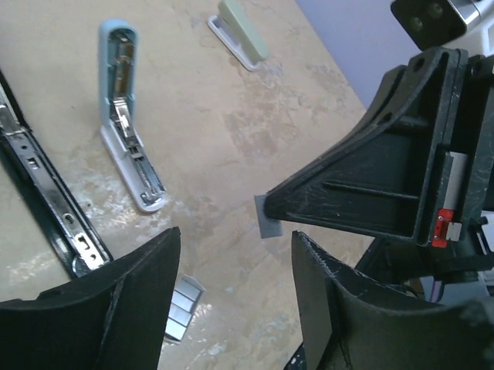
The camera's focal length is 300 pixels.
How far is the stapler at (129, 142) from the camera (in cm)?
26.4
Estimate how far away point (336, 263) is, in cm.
10.0
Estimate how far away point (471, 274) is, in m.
0.39
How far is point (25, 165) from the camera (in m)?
0.24
